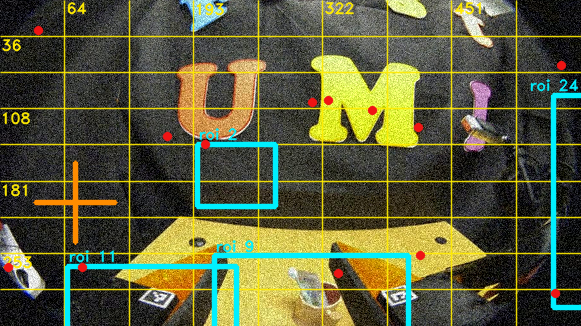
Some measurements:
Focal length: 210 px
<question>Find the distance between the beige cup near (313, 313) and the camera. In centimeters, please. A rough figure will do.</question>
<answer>25 cm</answer>
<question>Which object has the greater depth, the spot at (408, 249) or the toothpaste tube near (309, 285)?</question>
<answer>the spot at (408, 249)</answer>
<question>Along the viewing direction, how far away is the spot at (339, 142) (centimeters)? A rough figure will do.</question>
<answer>57 cm</answer>
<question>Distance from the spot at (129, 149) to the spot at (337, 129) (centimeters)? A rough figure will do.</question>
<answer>68 cm</answer>
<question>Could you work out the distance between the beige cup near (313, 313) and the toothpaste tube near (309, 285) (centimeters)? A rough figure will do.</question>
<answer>8 cm</answer>
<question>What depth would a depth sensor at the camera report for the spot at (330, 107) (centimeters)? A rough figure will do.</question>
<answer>55 cm</answer>
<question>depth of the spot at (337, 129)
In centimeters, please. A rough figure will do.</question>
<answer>56 cm</answer>
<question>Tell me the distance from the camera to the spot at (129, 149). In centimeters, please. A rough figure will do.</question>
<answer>54 cm</answer>
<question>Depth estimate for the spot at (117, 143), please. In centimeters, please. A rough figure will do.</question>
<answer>52 cm</answer>
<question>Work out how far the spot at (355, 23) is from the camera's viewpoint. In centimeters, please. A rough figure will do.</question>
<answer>49 cm</answer>
